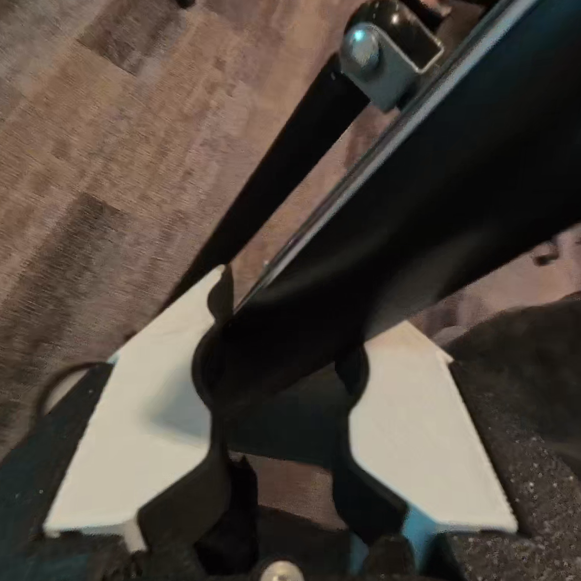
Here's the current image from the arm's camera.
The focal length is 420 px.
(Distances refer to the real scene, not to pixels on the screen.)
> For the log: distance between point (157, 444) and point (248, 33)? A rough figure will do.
The direct distance between point (157, 444) and point (248, 33) works out to 207 centimeters.
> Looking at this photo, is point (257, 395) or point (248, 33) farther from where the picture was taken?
From the camera's viewpoint, the farther of point (257, 395) and point (248, 33) is point (248, 33).
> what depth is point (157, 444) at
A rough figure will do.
In camera coordinates, point (157, 444) has a depth of 7 centimeters.
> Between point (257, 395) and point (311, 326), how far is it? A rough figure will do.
Measured point to point, point (311, 326) and point (257, 395) are 4 centimeters apart.
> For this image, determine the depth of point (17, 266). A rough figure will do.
The depth of point (17, 266) is 106 centimeters.
